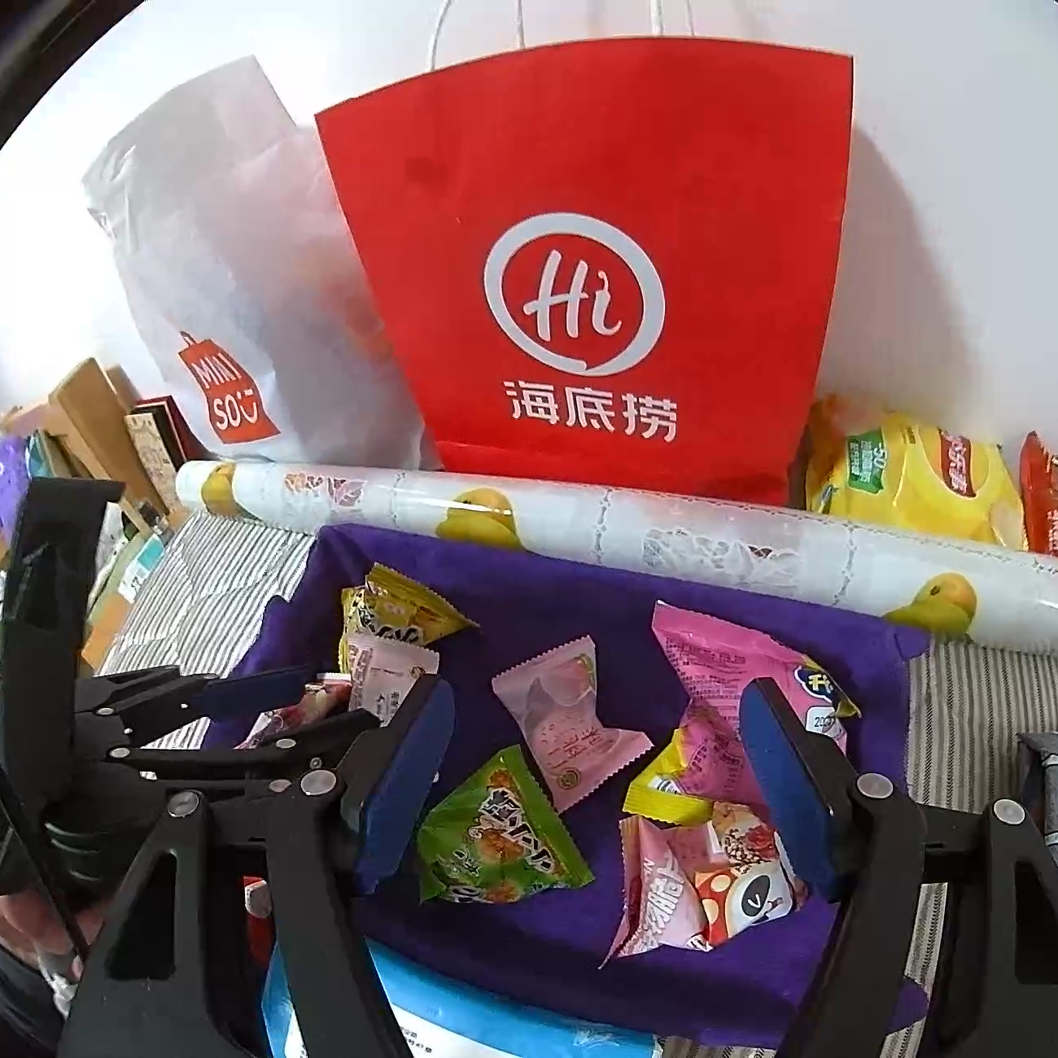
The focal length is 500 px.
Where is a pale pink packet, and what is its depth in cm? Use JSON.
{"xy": [570, 724], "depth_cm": 21.7}
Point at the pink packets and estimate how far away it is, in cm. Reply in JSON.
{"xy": [716, 676], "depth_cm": 19.4}
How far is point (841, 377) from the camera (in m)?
0.309
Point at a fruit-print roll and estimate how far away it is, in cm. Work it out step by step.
Location: (667, 530)
Opposite edges: (689, 581), (703, 499)
Apparent size = sqrt((703 - 689)**2 + (581 - 499)**2) = 83 px
Real size ~ 4.0 cm
Distance from the camera = focal length * real size / apparent size = 500 * 4.0 / 83 = 24.1 cm
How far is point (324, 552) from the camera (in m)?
0.275
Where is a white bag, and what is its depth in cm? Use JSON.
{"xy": [236, 325], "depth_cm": 21.1}
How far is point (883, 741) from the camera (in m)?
0.188
